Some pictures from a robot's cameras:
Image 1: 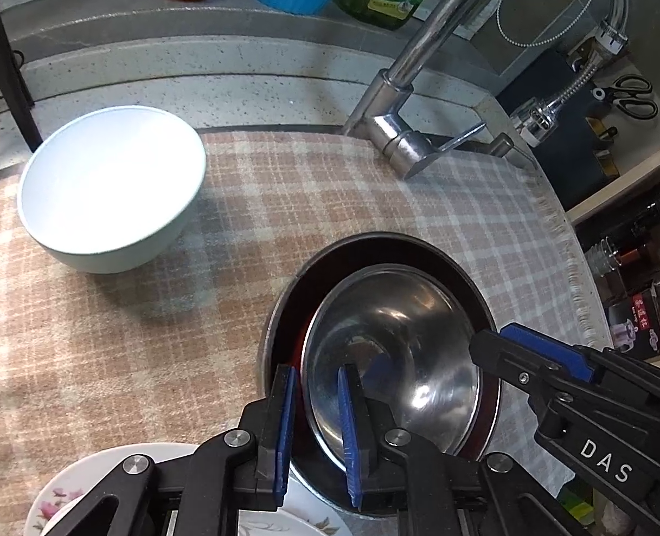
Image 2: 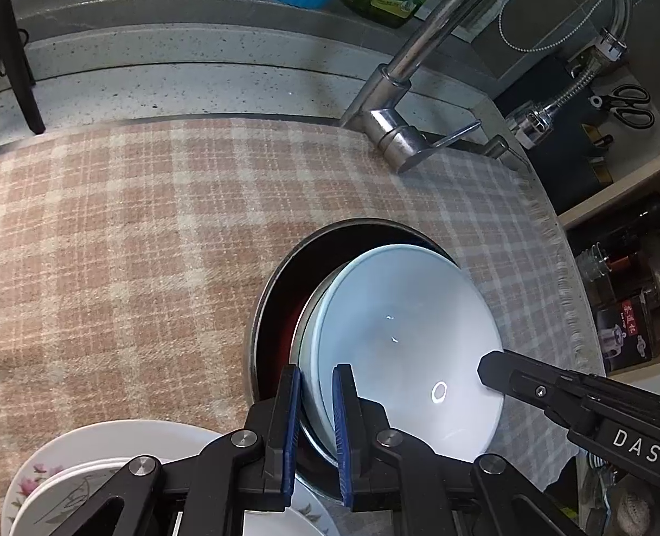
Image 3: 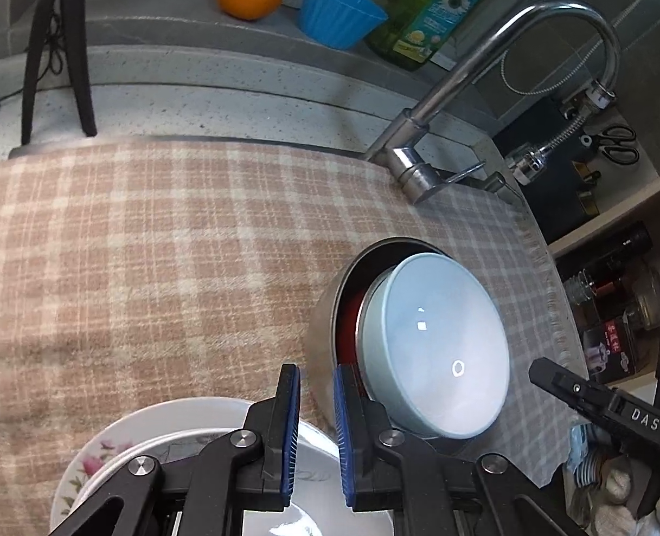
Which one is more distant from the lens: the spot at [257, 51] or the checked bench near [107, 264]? the spot at [257, 51]
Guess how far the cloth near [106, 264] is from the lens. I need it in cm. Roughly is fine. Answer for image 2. 17cm
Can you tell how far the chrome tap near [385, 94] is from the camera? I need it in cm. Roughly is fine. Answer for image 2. 27cm
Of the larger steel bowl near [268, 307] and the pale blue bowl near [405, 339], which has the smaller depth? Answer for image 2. the larger steel bowl
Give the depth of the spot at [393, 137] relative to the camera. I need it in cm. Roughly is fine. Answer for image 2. 28cm
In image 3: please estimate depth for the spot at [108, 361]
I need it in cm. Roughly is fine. 16cm
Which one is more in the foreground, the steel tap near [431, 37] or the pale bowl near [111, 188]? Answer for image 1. the pale bowl
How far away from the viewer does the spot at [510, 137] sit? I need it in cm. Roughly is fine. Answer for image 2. 49cm
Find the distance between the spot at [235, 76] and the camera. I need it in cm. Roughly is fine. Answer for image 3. 34cm
